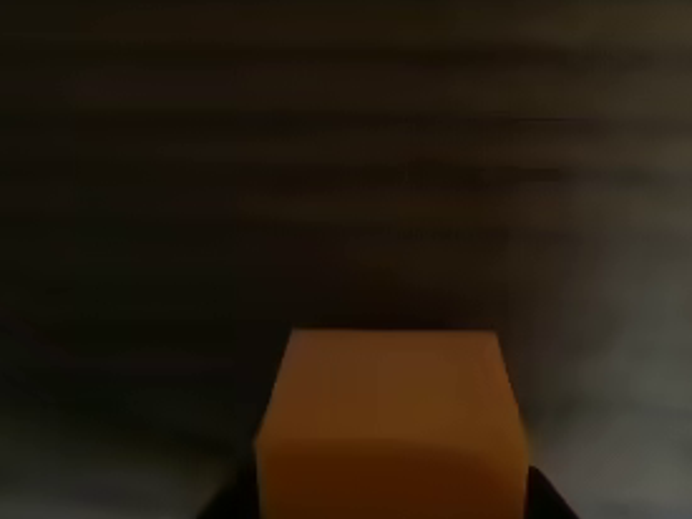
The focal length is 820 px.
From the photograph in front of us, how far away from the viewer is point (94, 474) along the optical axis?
0.120 meters

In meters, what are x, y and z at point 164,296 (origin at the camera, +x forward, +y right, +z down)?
(0.111, -0.024, 0.005)

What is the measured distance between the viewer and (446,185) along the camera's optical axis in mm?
104

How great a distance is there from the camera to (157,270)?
110 millimetres

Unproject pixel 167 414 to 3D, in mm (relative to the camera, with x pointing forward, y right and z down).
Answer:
(116, -25, 21)

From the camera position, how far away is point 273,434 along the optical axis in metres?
0.080

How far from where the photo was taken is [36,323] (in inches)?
4.46

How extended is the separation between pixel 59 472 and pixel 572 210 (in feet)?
0.266

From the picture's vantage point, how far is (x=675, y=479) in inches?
4.55

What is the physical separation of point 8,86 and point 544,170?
6.9cm

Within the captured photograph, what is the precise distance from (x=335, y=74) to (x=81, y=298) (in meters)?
0.046

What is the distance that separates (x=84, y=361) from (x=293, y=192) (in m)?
0.038

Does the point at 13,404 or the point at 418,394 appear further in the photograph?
the point at 13,404

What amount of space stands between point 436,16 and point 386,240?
1.15 inches

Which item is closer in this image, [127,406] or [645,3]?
[645,3]

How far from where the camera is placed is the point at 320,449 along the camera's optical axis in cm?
7.9

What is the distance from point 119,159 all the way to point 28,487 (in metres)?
0.051

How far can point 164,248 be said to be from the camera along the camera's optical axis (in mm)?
109

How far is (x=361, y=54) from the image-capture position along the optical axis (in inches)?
3.92

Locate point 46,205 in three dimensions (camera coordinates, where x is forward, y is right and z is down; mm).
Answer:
(108, -39, -7)

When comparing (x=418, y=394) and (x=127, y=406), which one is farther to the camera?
(x=127, y=406)
